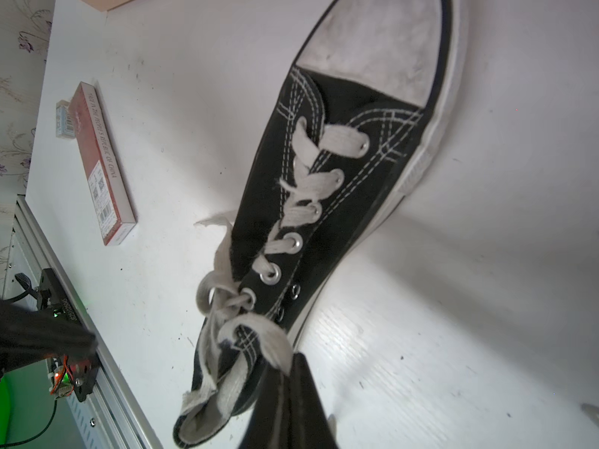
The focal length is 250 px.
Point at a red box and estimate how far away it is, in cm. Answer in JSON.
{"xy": [103, 162], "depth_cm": 27.7}
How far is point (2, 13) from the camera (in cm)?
40.0
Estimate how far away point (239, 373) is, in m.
0.130
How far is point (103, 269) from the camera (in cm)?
31.2
